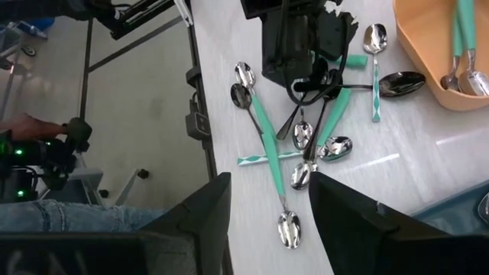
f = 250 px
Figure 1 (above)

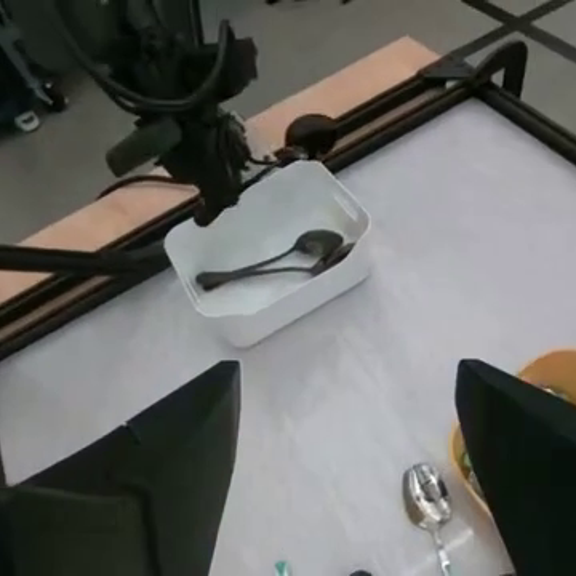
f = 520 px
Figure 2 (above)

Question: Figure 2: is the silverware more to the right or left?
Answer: right

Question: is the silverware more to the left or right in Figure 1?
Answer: right

